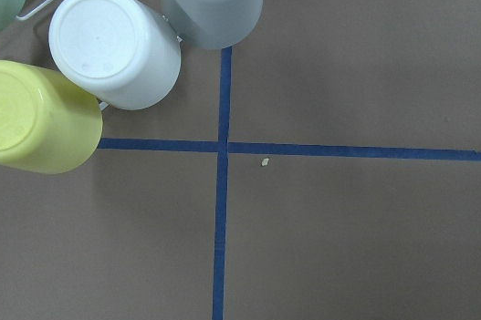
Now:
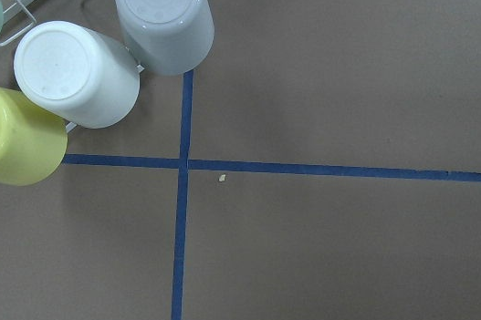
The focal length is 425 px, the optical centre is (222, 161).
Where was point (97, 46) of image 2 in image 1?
[143, 15]
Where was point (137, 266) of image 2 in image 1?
[175, 257]
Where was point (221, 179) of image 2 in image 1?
[263, 163]
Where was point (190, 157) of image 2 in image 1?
[230, 140]
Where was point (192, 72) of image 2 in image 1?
[232, 47]
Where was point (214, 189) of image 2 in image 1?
[257, 174]
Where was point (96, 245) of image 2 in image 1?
[131, 235]
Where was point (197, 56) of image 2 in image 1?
[247, 26]
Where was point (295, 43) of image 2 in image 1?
[343, 12]
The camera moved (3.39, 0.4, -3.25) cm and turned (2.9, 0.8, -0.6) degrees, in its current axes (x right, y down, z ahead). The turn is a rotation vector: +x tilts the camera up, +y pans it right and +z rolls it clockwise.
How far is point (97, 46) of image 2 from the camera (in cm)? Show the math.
Match in image 1: (143, 15)
Lens distortion: small
Without the rotation = (143, 15) rotated by (-2.9, -0.8, 0.6) degrees = (140, 37)
Parallax in x = 140 - 97 = 43 px
Pixels from centre = 140 - 222 = -82 px
Depth = (focal length · move right - pixels from centre · move ahead) / parallax = (425 · 3.39 - (-82) · (-3.25)) / 43 = (1440.75 - 266.5) / 43 = 1174.25 / 43 = 27.3 cm
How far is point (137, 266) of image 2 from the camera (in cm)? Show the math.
Match in image 1: (175, 257)
Lens distortion: small
Without the rotation = (175, 257) rotated by (-2.9, -0.8, 0.6) degrees = (167, 280)
Parallax in x = 167 - 137 = 30 px
Pixels from centre = 167 - 222 = -55 px
Depth = (focal length · move right - pixels from centre · move ahead) / parallax = (425 · 3.39 - (-55) · (-3.25)) / 30 = (1440.75 - 178.75) / 30 = 1262 / 30 = 42.1 cm
